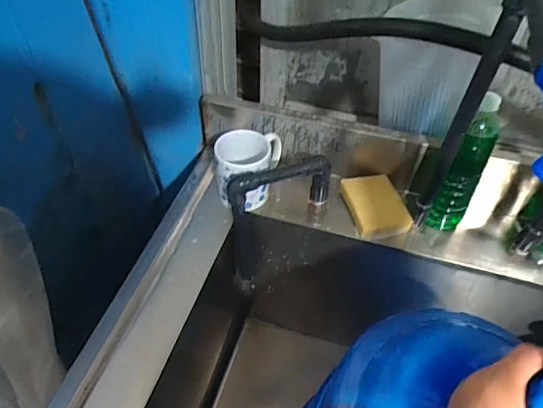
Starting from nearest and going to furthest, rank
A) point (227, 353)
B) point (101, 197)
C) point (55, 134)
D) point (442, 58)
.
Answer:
1. point (442, 58)
2. point (55, 134)
3. point (101, 197)
4. point (227, 353)

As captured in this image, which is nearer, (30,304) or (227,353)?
(30,304)

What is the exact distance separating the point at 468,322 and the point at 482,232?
173 millimetres

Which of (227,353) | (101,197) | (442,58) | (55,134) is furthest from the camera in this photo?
(227,353)

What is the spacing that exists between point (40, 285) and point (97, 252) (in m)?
0.196

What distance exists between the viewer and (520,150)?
2.330 ft

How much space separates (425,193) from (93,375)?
47.1cm

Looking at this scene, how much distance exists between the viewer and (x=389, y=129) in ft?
2.071

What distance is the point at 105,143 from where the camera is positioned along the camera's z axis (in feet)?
2.385

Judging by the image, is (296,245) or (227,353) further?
(227,353)

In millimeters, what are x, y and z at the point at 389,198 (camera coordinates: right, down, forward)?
(177, -9, 634)

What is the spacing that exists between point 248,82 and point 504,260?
652 millimetres

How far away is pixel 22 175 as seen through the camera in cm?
57.1

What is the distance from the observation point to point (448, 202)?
604 millimetres

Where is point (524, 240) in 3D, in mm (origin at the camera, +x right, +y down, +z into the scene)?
(351, 50, 589)

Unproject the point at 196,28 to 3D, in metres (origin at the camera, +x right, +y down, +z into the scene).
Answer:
(-0.113, -0.262, 0.636)

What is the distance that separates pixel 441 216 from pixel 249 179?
0.288 m

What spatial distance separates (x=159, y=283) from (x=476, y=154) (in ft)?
1.462

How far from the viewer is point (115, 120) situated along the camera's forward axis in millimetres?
741

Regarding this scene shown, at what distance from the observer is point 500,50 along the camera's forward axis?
416mm

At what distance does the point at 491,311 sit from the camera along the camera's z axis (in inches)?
25.71

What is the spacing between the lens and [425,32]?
514mm
